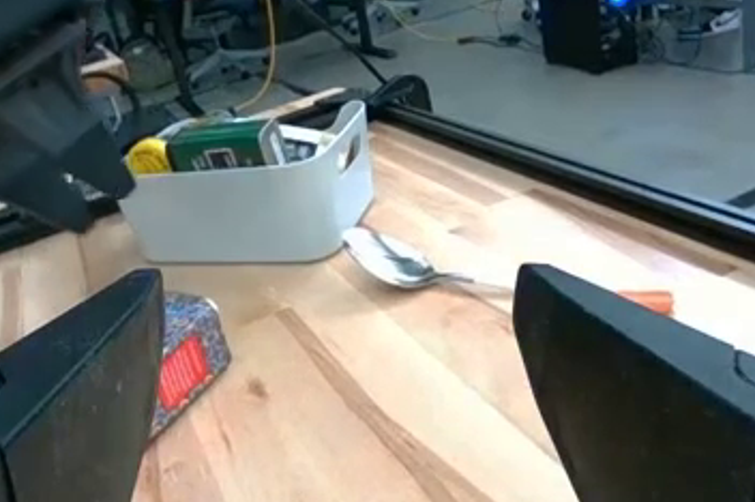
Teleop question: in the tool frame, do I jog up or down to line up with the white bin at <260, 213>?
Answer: down
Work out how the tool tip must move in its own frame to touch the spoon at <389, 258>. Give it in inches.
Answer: right by 2.2 inches / down by 6.1 inches / forward by 13.0 inches
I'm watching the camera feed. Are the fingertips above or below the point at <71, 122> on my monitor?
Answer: below
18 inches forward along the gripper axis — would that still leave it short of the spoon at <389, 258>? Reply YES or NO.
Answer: NO
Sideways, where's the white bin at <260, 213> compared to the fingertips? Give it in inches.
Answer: left by 1.3 inches
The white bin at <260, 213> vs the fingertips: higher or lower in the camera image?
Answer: higher
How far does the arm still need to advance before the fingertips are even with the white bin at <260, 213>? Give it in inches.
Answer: 15.0 inches
